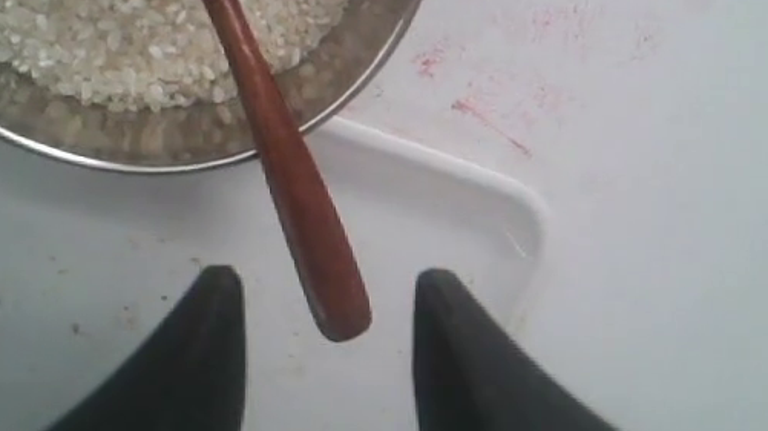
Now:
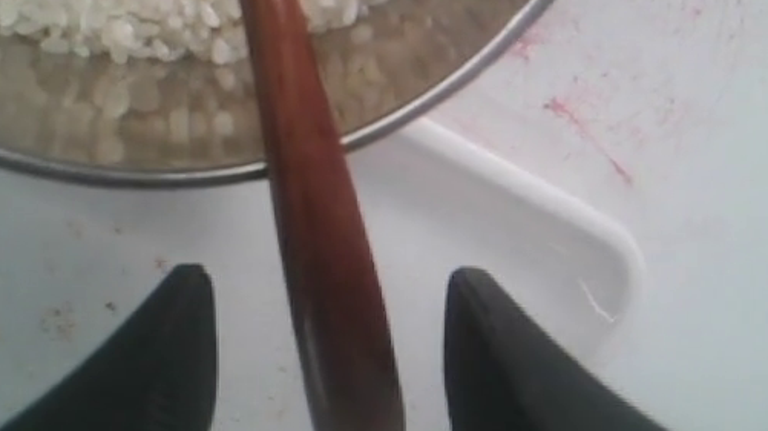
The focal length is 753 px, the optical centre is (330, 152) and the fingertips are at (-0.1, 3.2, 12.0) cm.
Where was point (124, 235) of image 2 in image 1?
[168, 243]
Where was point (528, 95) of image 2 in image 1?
[439, 101]
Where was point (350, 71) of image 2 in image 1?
[303, 95]
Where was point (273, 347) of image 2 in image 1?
[288, 318]
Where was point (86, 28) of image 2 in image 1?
[134, 93]
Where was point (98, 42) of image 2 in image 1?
[142, 101]
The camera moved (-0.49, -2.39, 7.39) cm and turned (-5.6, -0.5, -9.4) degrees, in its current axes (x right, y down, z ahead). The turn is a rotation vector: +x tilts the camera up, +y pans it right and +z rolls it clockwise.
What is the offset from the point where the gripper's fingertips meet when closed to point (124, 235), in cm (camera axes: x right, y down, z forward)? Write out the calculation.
Same point in image 1: (168, 243)
Lens distortion: small
Without the rotation = (168, 243) rotated by (5.6, 0.5, 9.4) degrees = (169, 142)
Shift in y = 142 - 235 = -93 px
Pixels from centre = 142 - 152 = -10 px
Depth = (focal length * move down - pixels from centre * move ahead) / shift = (753 * (-2.39) - (-10) * 7.39) / (-93) = (-1799.67 - (-73.9)) / (-93) = -1725.77 / (-93) = 18.6 cm
Right of the camera = (x - centre x) * depth / focal length = (124 - 330) * 18.6 / 753 = -5.1 cm
Down from the camera = (y - centre y) * depth / focal length = (235 - 152) * 18.6 / 753 = 2.1 cm
From the fingertips = (right, down, depth) - fingertips = (-5.1, 2.1, 18.6) - (-0.1, 3.2, 12.0) = (-5.0, -1.1, 6.6) cm
Would closing now pinch that exact spot? no
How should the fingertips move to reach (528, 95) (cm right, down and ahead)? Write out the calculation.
Same point in image 1: (439, 101)
Lens distortion: small
Without the rotation = (439, 101) rotated by (5.6, 0.5, 9.4) degrees = (460, 46)
Shift in x = 460 - 528 = -68 px
Pixels from centre = 460 - 330 = 130 px
Depth = (focal length * move right - pixels from centre * move ahead) / shift = (753 * (-0.49) - 130 * 7.39) / (-68) = (-368.97 - 960.7) / (-68) = -1329.67 / (-68) = 19.6 cm
Right of the camera = (x - centre x) * depth / focal length = (528 - 330) * 19.6 / 753 = 5.2 cm
Down from the camera = (y - centre y) * depth / focal length = (95 - 152) * 19.6 / 753 = -1.5 cm
From the fingertips = (right, down, depth) - fingertips = (5.2, -1.5, 19.6) - (-0.1, 3.2, 12.0) = (5.3, -4.7, 7.6) cm
Would closing now pinch that exact spot? no
